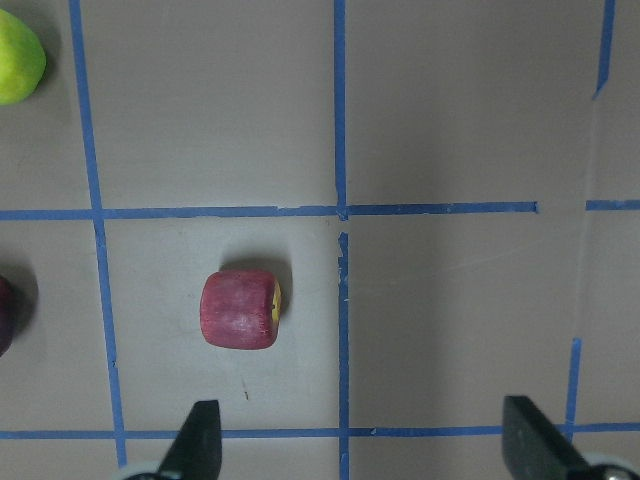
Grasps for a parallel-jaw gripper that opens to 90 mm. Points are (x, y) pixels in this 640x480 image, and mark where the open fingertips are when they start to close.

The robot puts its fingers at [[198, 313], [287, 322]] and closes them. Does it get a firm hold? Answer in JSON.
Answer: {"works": true}

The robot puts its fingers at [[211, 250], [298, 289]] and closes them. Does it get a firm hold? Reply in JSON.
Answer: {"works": false, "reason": "slips"}

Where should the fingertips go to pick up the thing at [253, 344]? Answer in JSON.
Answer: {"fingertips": [[194, 307], [288, 307]]}

